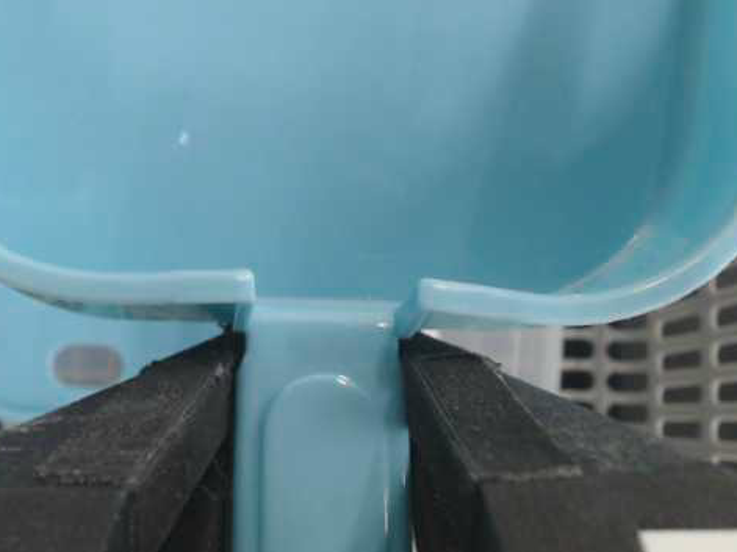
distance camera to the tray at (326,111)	7.2 inches
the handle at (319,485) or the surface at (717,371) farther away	the surface at (717,371)
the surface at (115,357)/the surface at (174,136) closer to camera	the surface at (174,136)
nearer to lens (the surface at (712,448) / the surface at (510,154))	the surface at (510,154)
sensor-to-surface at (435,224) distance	7.2 inches
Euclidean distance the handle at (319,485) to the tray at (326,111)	3.1 inches
